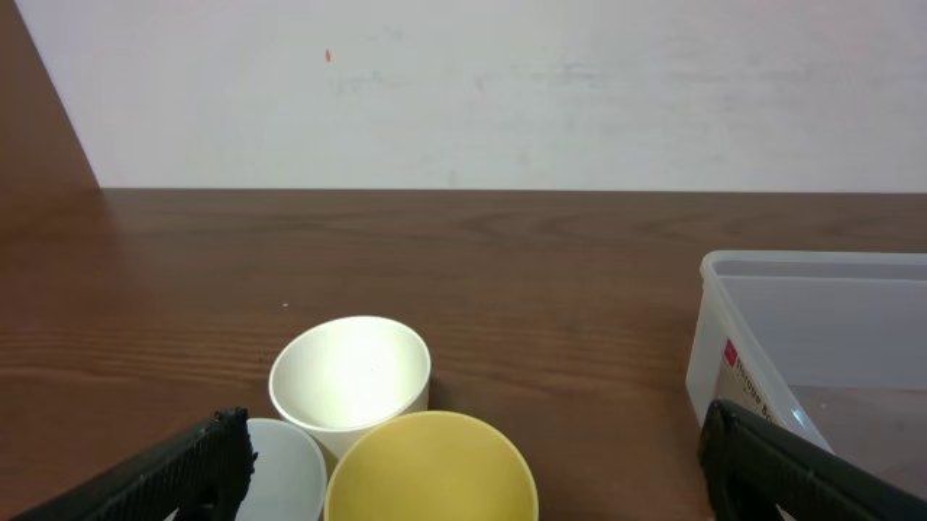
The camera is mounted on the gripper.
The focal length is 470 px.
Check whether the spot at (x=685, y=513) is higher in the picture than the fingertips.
no

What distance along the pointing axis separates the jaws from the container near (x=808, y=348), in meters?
0.18

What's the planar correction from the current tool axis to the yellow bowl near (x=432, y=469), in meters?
left by 0.01 and down by 0.10

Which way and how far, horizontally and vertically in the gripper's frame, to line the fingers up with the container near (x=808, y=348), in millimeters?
right by 225 and down by 114

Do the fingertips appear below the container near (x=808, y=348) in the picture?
yes

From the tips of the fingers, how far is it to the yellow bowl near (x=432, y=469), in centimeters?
12

